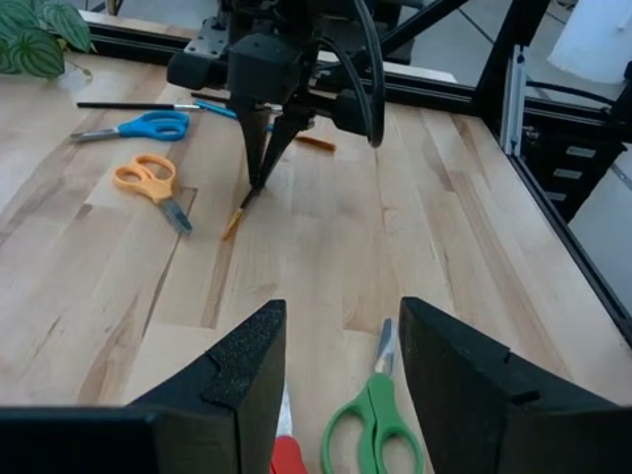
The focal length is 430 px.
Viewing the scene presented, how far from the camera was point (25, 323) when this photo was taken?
0.848 feet

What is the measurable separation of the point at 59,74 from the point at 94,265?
12.63 inches

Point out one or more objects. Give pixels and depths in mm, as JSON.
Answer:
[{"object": "blue scissors", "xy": [137, 127], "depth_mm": 442}, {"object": "green scissors", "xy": [370, 424], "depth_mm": 246}]

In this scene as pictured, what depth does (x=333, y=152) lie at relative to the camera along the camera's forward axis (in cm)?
48.9

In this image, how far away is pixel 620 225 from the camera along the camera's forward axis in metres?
2.097

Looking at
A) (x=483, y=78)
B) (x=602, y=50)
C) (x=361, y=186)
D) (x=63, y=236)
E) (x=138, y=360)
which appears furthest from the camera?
(x=602, y=50)

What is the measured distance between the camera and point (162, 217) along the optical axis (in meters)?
0.355

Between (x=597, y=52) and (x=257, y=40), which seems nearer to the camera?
(x=257, y=40)

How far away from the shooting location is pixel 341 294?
32.5cm

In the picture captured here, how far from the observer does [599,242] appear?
6.391ft

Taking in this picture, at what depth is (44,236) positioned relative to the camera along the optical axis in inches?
12.44

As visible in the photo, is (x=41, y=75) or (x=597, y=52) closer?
(x=41, y=75)

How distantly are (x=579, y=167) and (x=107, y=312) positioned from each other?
70.7 cm

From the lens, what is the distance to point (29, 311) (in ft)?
0.871

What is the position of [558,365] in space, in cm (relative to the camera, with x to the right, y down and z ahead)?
(17.5, 9.3, 30.9)

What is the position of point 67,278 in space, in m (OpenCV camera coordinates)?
(-0.173, 0.029, 0.290)

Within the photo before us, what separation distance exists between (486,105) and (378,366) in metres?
0.495

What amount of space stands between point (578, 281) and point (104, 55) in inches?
24.93
